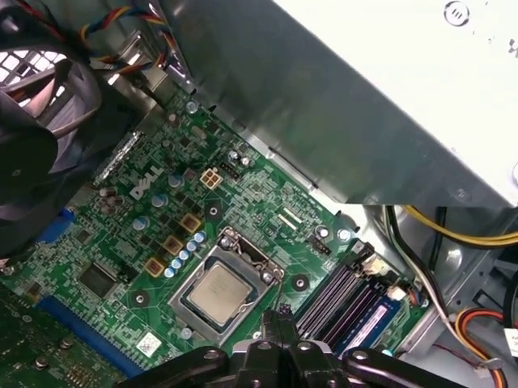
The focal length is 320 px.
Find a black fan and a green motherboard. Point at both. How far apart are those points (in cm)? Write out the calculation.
Black fan: pixel (74, 143), depth ≈ 15.2 cm
Green motherboard: pixel (186, 197), depth ≈ 21.3 cm
Offset in the image plane ≈ 4.8 cm
Depth offset = 21.3 - 15.2 = 6.1 cm
Total distance = √(offset in the image plane² + depth offset²) = √(4.8² + 6.1²) = 7.8 cm
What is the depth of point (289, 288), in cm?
21.6
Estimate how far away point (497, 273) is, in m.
0.227
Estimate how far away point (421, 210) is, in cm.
23.1
